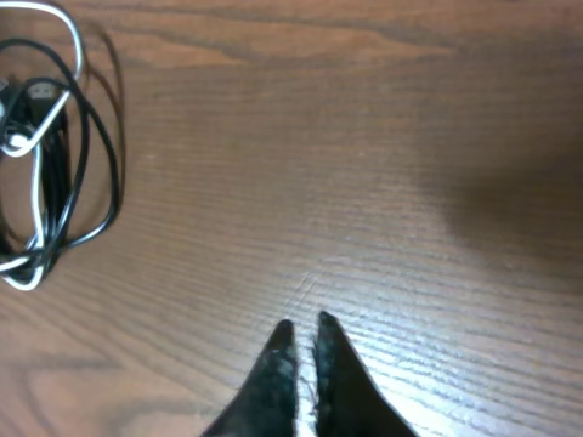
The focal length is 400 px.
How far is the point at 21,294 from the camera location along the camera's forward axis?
283 mm

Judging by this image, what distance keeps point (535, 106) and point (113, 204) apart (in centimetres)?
22.2

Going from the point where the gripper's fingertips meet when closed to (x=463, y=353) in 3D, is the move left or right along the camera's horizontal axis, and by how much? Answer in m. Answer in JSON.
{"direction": "right", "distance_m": 0.067}

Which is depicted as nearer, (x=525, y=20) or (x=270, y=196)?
(x=525, y=20)

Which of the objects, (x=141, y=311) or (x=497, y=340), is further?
(x=141, y=311)

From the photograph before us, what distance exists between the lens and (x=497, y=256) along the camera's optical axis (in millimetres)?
149

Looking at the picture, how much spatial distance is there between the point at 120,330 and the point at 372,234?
0.538 feet

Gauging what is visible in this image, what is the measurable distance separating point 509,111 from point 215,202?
0.464ft

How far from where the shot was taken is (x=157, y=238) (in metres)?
0.227

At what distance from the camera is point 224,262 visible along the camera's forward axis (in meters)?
0.206

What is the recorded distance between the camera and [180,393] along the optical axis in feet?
0.707

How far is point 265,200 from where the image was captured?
195 mm

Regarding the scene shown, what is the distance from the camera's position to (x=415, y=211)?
0.163m

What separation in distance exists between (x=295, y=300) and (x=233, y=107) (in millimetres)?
104

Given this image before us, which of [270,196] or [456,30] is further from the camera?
[270,196]

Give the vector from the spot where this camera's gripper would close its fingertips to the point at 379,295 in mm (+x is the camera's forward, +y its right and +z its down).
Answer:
(74, 37, -1)

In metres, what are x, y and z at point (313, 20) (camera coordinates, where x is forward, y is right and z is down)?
(0.186, 0.011, -0.094)

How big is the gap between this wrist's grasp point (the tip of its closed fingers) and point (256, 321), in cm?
10.4

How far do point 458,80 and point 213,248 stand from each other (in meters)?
0.140

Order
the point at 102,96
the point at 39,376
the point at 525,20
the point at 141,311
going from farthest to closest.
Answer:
the point at 39,376 > the point at 102,96 > the point at 141,311 > the point at 525,20

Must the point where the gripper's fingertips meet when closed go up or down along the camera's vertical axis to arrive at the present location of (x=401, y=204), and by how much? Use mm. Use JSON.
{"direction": "up", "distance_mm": 40}

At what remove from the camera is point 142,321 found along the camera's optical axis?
0.230m

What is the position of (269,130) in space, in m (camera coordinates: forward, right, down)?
(0.196, -0.011, -0.044)

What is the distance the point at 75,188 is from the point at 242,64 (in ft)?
0.402

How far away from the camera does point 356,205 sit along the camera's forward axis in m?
0.175

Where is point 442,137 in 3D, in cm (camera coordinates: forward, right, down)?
(15.9, 6.1, -3.3)

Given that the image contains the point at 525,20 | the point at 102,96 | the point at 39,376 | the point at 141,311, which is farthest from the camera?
the point at 39,376
